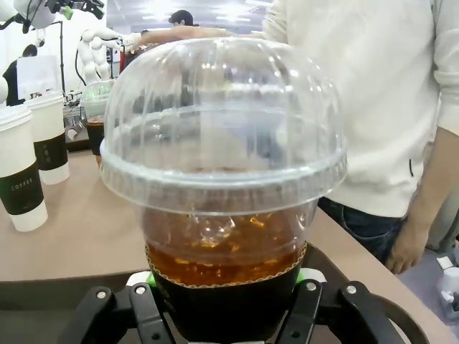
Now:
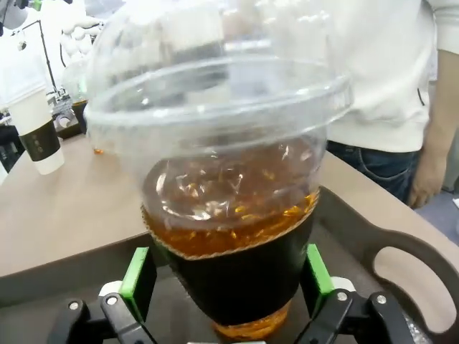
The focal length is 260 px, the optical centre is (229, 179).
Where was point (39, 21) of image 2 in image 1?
[60, 22]
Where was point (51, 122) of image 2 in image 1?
[64, 135]
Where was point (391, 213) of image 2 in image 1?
[372, 276]
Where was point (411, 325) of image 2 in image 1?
out of view
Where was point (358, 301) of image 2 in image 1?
on the gripper
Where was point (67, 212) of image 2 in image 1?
[68, 229]
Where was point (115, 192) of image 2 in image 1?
[118, 219]
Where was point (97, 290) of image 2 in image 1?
hidden
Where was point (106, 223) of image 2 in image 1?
[108, 249]
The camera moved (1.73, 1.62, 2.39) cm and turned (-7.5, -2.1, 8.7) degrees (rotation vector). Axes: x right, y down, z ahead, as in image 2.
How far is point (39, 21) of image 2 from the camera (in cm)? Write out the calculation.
Same point in image 1: (60, 22)
Lens distortion: too large to triangulate
Depth by eye ≈ 167.4 cm
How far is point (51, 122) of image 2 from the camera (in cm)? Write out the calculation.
Same point in image 1: (64, 135)
Lens distortion: too large to triangulate
Depth by eye ≈ 39.5 cm
